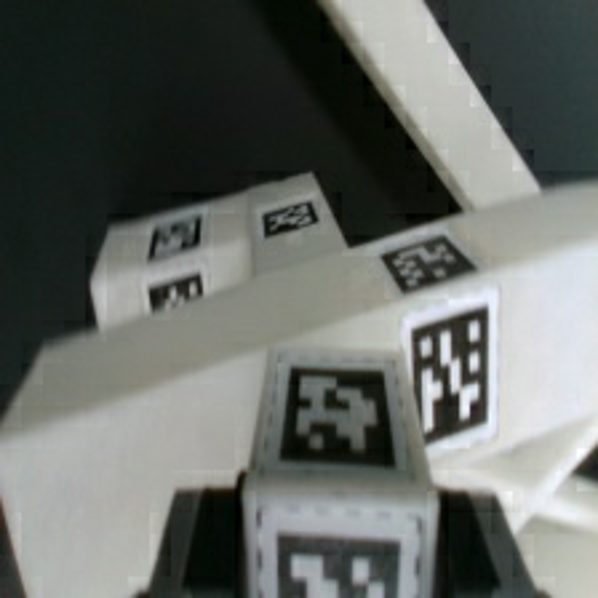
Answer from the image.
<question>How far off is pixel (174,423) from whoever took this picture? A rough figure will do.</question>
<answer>The camera is 0.11 m from pixel (174,423).</answer>
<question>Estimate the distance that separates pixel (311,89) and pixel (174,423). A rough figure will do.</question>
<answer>The distance is about 0.11 m.</answer>
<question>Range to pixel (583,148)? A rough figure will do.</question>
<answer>It's roughly 0.21 m from the lens.</answer>
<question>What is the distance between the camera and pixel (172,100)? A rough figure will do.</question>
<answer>Approximately 0.18 m.</answer>
